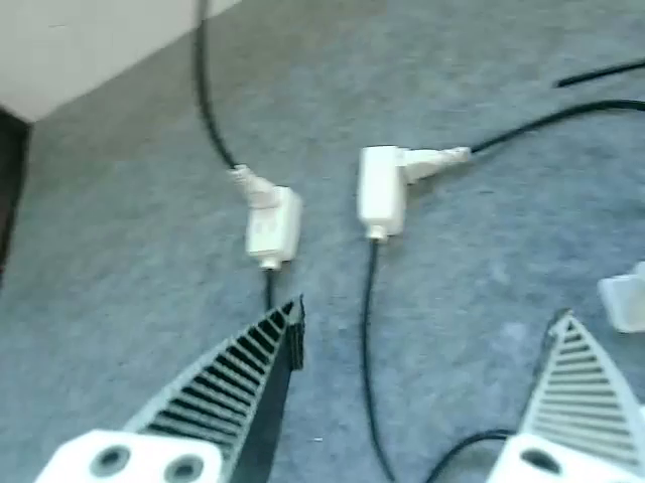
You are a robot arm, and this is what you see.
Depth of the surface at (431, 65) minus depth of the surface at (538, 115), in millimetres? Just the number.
46
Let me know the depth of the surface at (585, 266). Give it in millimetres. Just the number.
221
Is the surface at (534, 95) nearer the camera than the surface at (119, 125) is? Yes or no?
Yes
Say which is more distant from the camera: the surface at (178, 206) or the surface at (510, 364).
surface at (178, 206)
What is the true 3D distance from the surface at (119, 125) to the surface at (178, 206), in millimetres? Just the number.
145
